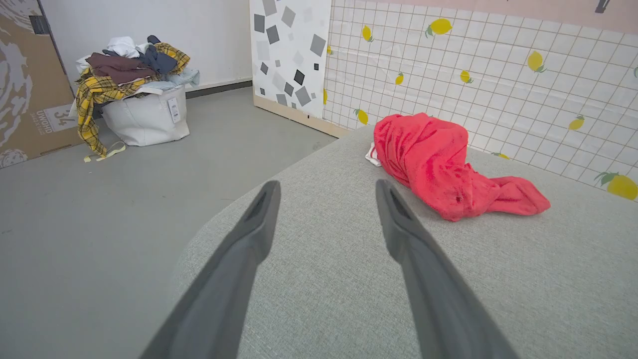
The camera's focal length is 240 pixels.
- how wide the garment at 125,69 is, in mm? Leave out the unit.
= 109
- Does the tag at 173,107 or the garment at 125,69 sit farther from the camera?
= tag
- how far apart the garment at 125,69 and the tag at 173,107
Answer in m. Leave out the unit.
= 0.235
